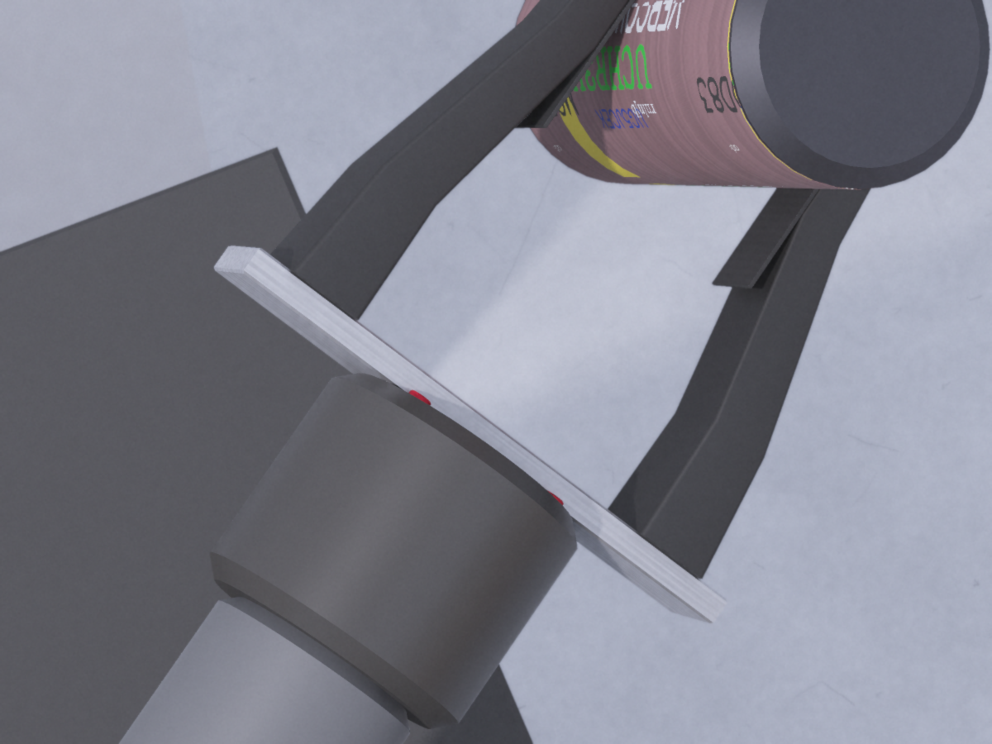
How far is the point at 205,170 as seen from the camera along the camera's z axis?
135.4cm

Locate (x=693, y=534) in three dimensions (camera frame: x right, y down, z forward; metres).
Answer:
(0.039, 0.032, 0.836)

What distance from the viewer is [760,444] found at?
841 millimetres

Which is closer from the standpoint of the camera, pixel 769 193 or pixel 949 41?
pixel 949 41

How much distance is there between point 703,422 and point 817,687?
0.872 m

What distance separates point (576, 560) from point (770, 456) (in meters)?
0.092

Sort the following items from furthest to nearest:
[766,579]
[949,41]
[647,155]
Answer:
[766,579]
[647,155]
[949,41]

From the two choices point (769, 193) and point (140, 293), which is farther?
point (769, 193)

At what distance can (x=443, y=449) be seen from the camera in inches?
31.60

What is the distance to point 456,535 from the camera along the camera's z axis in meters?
0.802

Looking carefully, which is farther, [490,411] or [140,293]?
[490,411]

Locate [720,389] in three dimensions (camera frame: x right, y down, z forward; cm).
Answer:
(4.5, 0.4, 84.2)

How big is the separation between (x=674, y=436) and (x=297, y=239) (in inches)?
3.51

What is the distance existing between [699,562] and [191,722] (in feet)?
0.355

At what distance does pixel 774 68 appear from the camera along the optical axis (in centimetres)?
77.8

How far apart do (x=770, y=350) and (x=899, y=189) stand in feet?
3.105

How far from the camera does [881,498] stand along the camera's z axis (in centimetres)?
172.9

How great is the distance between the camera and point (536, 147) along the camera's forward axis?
5.859 ft

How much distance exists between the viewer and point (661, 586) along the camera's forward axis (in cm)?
83.6

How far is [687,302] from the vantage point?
176.0 centimetres

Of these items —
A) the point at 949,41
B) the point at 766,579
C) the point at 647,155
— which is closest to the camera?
the point at 949,41

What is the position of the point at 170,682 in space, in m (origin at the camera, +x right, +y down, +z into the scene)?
(-0.063, 0.060, 0.814)

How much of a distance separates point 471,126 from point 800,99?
0.238ft
